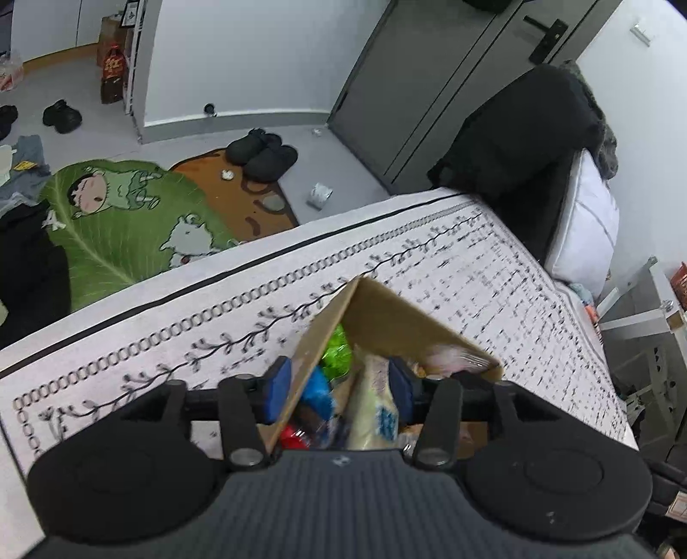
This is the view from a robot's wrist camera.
> pixel <220, 136> further from lens than pixel <352, 145>
Answer in JSON.
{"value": false}
> closer one? pixel <400, 36> / pixel <531, 65>
Answer in JSON.
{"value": "pixel <531, 65>"}
> Can you tell how far pixel <421, 93> is from the camera in centimeters? Roughly is fine. Answer in JSON.
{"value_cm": 108}
> What's the depth of pixel <419, 518> in this frame in centimeters? Roughly is fine. Answer in JSON.
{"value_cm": 4}
> What's the spatial distance between pixel <220, 136> and pixel <352, 145> in centimeters? Roughly is fine. Answer in JSON.
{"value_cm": 62}
